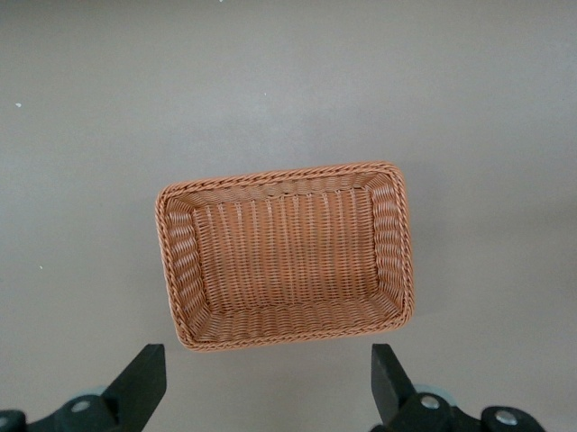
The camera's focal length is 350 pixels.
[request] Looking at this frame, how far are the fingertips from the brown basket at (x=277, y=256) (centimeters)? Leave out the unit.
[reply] 37.6
